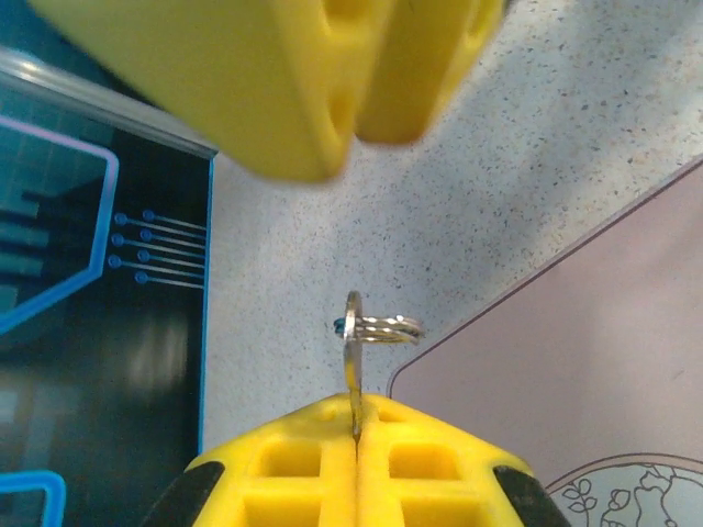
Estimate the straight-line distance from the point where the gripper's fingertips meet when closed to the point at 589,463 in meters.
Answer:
0.093

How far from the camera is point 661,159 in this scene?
0.704ft

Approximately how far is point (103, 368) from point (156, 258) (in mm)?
185

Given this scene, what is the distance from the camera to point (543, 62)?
28.0cm

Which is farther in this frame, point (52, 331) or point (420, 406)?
point (52, 331)

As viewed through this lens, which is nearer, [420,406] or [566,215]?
[420,406]

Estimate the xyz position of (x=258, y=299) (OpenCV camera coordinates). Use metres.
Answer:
(-0.113, 0.044, 0.523)

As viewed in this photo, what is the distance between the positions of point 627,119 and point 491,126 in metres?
0.090

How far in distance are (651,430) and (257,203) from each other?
519 millimetres

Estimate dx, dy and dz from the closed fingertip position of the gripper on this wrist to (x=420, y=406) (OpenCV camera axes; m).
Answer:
(0.030, 0.031, 0.101)

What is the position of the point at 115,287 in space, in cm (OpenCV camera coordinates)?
(-34.4, 3.5, 61.9)

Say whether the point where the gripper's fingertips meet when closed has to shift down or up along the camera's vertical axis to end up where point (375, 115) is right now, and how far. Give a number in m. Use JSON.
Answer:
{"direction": "up", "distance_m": 0.064}

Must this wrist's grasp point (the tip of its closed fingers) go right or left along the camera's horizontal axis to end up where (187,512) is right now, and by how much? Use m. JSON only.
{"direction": "left", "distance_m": 0.022}

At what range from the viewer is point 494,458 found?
64 mm

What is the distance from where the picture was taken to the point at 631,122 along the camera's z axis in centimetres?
23.0

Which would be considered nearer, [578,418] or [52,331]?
[578,418]

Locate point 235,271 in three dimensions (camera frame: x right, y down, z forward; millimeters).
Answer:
(-160, 12, 593)

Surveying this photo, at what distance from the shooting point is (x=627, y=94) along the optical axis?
234mm

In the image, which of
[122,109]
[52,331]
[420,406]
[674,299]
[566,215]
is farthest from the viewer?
[122,109]

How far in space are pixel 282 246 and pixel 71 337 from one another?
318mm

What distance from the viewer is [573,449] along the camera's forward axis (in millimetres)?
141

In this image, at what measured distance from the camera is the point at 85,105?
67.5 cm

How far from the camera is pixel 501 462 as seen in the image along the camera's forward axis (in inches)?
2.48

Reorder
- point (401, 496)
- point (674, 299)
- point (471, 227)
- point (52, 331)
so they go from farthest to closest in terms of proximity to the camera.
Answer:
point (52, 331) > point (471, 227) > point (674, 299) > point (401, 496)

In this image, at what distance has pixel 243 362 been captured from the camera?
520 mm

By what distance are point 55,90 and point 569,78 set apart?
717mm

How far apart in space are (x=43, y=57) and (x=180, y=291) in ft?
1.311
